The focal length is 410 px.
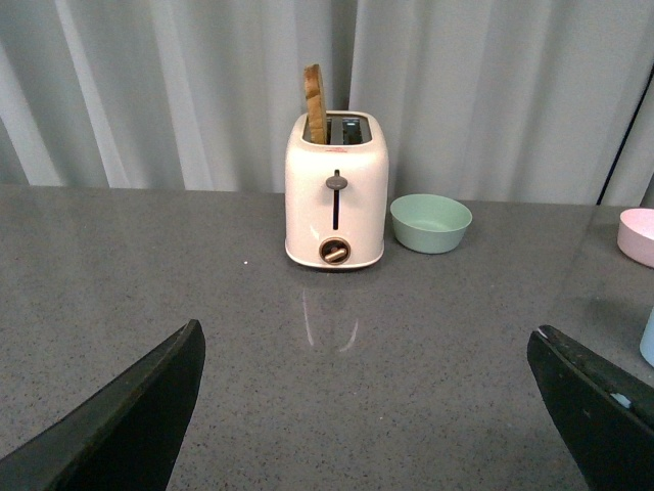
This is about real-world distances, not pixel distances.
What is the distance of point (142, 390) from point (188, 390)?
19 mm

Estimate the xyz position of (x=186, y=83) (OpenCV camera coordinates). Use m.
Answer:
(-0.224, -0.268, 0.647)

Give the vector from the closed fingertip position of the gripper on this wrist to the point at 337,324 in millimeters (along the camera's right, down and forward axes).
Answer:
(4, 62, 362)

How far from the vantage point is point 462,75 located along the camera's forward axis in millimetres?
627

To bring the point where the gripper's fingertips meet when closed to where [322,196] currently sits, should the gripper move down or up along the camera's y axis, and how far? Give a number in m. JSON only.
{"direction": "up", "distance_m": 0.085}

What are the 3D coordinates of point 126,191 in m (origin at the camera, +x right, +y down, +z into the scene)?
(-0.385, -0.114, 0.778)

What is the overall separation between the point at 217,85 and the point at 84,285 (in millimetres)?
374

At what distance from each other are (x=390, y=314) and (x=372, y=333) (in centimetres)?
4.1

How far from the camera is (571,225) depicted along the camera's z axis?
0.688 metres

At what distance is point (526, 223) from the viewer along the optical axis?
27.18 inches

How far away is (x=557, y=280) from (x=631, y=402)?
0.540 m

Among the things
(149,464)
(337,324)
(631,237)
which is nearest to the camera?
(149,464)

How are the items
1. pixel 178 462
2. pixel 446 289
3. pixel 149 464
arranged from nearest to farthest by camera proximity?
pixel 149 464 → pixel 178 462 → pixel 446 289

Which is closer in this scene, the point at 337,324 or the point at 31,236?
the point at 337,324

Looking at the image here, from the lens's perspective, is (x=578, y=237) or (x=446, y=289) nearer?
(x=446, y=289)

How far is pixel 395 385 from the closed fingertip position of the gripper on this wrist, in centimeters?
31.4

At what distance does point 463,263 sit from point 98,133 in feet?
2.127

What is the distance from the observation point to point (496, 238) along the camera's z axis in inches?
25.27

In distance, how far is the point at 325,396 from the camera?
0.378m

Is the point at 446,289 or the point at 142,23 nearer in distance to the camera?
the point at 446,289

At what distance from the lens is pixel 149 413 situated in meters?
0.075

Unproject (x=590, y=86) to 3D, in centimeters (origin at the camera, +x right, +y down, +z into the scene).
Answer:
(41.8, -26.1, 64.0)

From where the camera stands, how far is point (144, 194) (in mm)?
770

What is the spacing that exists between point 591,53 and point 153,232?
728mm

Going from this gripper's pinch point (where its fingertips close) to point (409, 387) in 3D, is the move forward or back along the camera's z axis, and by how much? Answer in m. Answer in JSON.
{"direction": "forward", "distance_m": 0.288}

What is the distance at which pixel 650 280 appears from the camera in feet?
1.801

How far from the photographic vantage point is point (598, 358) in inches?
3.30
